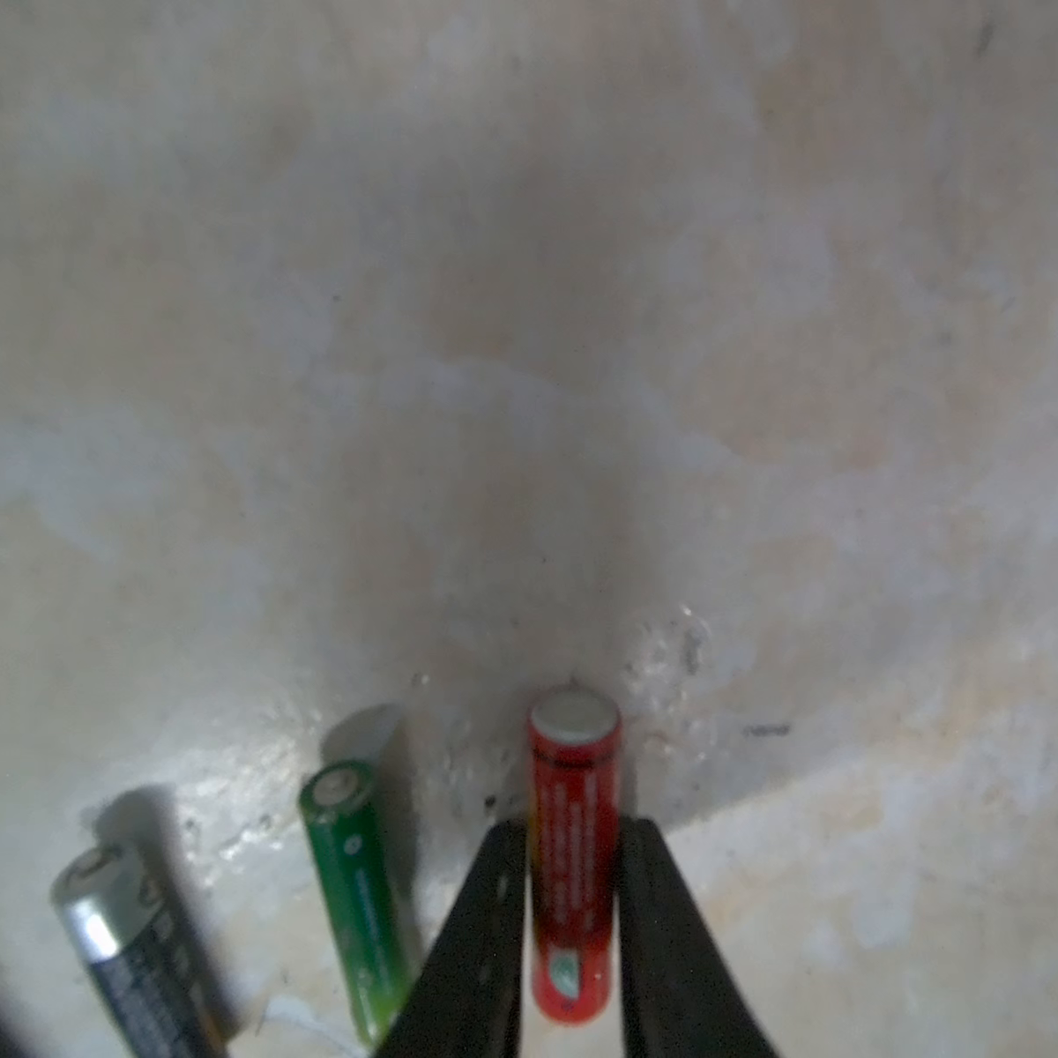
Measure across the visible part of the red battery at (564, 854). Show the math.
Physical size ≈ 1.2 cm
Endpoints: (529, 854), (615, 854)
Size in pixels = 615 - 529 = 86 px
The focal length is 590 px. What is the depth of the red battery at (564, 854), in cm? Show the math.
Depth = focal length * physical size / size in pixels = 590 * 1.2 / 86 = 8.2 cm
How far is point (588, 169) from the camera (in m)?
0.07
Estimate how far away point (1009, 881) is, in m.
0.12
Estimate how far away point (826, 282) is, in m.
0.08
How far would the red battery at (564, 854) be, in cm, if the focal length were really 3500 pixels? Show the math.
Depth = focal length * physical size / size in pixels = 3500 * 1.2 / 86 = 48.8 cm
